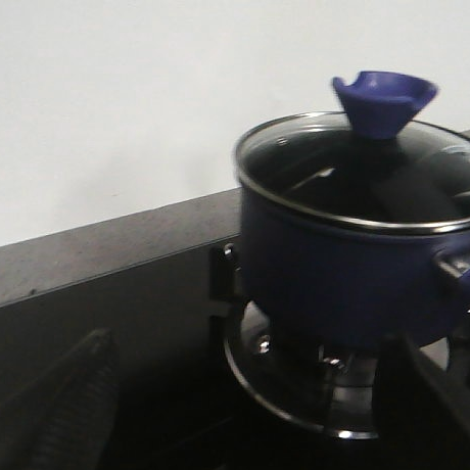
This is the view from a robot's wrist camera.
[INFO] finger-to-pot at (x=374, y=208) gap: 15.3 centimetres
